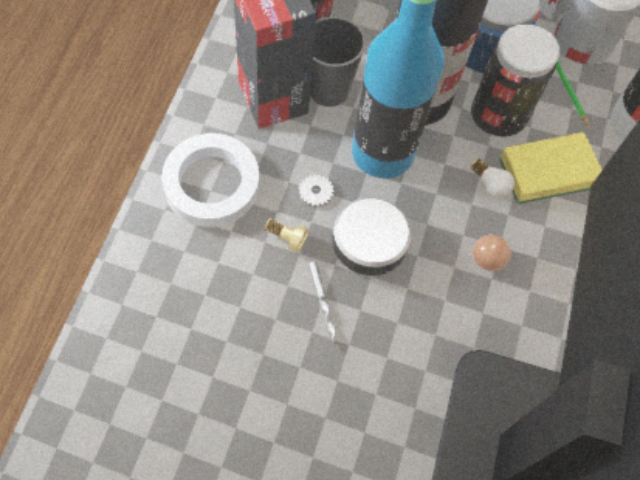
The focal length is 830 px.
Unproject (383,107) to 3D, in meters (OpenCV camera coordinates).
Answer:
(0.065, -0.138, 0.862)

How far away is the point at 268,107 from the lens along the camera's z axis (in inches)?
38.42

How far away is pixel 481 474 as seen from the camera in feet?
2.788

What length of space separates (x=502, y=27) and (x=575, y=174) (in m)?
0.188

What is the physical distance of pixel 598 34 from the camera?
1.017 m

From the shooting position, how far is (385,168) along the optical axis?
0.969 m

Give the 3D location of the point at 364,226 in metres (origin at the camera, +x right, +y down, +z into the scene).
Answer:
(0.048, -0.015, 0.926)

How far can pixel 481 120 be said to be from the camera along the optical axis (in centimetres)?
100.8

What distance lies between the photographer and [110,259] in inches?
36.63

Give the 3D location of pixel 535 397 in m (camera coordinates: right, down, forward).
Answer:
(0.217, 0.160, 0.885)

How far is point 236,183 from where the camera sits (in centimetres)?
97.9

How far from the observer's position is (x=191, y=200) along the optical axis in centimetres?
94.0

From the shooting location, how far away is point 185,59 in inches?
73.87
